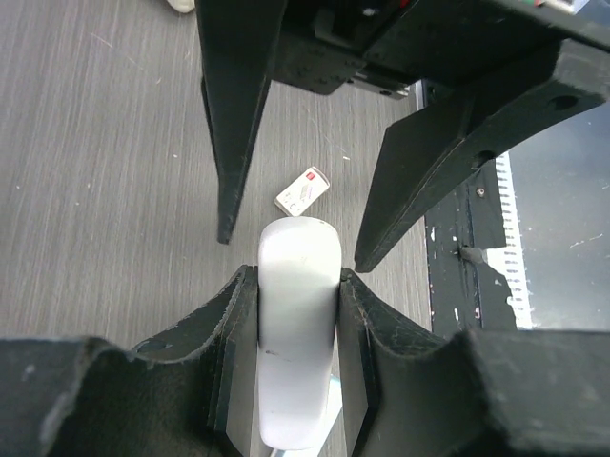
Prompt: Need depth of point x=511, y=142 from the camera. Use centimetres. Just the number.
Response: 12.7

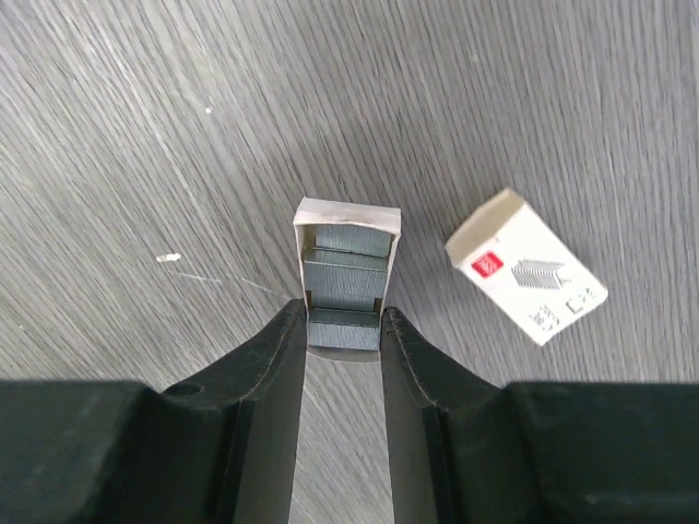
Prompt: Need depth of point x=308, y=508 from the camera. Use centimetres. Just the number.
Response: 21.7

